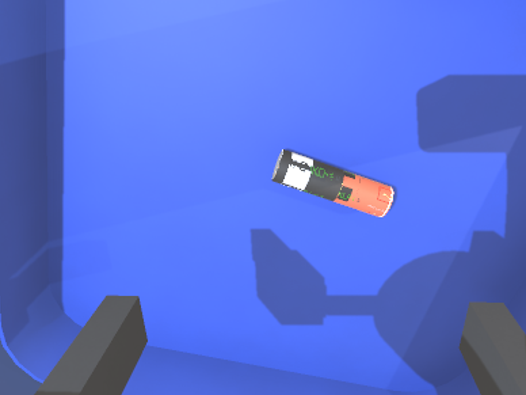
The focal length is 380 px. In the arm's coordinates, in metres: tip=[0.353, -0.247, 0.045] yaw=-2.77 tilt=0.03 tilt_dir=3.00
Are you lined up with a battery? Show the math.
Battery: at (332, 183)
Where the gripper would land: (298, 183)
Gap right in the image ≈ 0.018 m
Gap up in the image ≈ 0.008 m
Image right, in the arm's axes = (cos(yaw), sin(yaw)) = (cos(-2.77), sin(-2.77)) = (-0.932, -0.363)
Image up, in the arm's axes = (-sin(yaw), cos(yaw)) = (0.363, -0.932)
Move = gap right * image right + gap up * image up = 0.018 * (-0.932, -0.363) + 0.008 * (0.363, -0.932) = (-0.014, -0.014) m
Target = tip + move = (0.353, -0.247) + (-0.014, -0.014) = (0.339, -0.261) m
Length of the move = sqrt((-0.014)^2 + (-0.014)^2) = 0.01980 m
Lined up (within 0.02 m)? 0.01980 < 0.02, so yes
